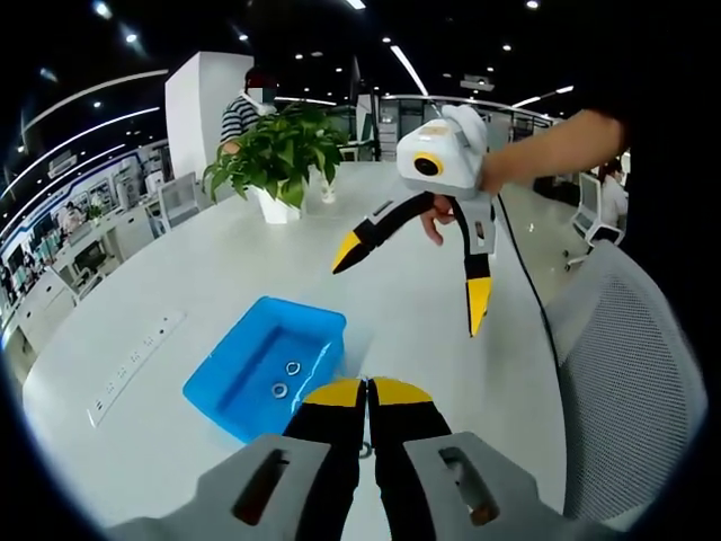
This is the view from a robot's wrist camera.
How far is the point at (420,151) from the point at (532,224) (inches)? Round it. 129 in
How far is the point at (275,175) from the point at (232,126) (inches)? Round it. 34 in
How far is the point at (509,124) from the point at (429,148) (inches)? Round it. 242 in
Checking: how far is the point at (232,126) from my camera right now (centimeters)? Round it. 96 cm
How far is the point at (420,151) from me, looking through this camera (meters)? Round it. 0.18 m
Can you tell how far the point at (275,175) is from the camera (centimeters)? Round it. 51 cm
